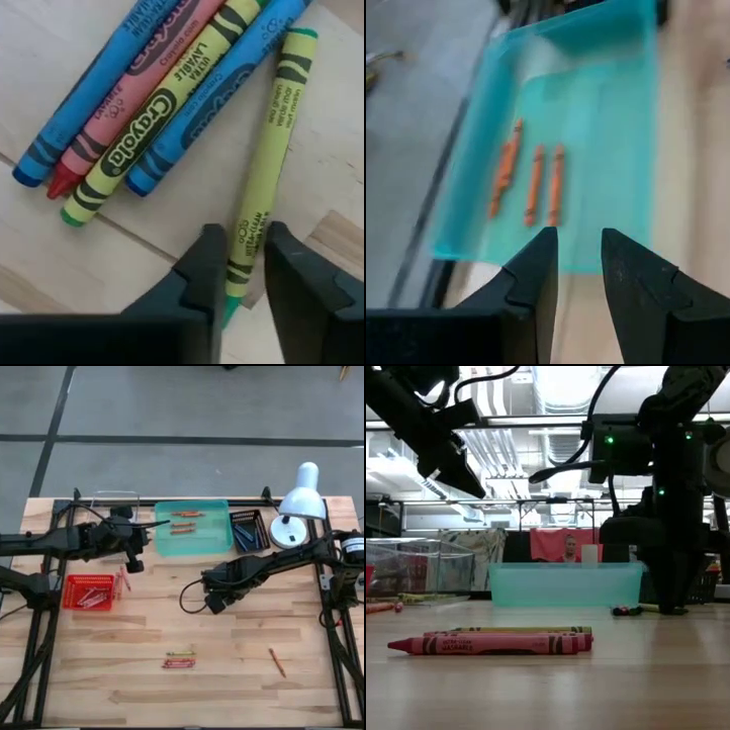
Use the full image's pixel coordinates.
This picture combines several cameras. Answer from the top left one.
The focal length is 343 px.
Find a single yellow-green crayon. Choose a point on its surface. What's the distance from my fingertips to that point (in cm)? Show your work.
Where the fingertips would meet: at (252, 244), depth ≈ 10.9 cm
Single yellow-green crayon: at (269, 157), depth ≈ 9.7 cm
Forward = object depth − fingertip depth = 9.7 − 10.9 = -1.2 cm
Right of the fingertips ≈ 0.4 cm
Down from the fingertips ≈ -2.7 cm
Total distance = √(forward² + right² + down²) = √((-1.2)² + 0.4² + (-2.7)²) = 3.0 cm
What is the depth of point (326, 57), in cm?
9.6
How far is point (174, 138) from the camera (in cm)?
9.3
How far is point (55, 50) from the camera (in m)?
0.093
